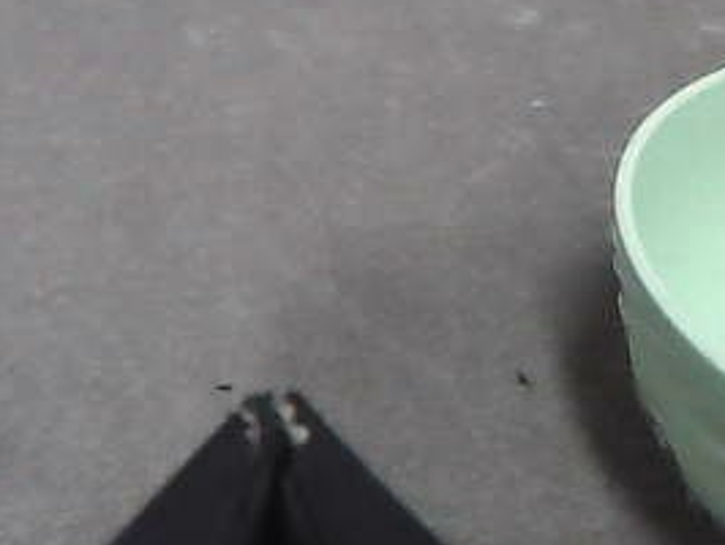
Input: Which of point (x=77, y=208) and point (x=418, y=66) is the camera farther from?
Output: point (x=418, y=66)
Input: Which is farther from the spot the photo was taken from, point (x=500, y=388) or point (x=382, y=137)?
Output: point (x=382, y=137)
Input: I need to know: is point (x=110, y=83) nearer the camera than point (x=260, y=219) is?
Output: no
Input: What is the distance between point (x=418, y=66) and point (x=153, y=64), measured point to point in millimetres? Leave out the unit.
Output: 97
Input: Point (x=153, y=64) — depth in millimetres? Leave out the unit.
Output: 447
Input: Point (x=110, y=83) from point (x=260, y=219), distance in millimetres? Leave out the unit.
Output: 104
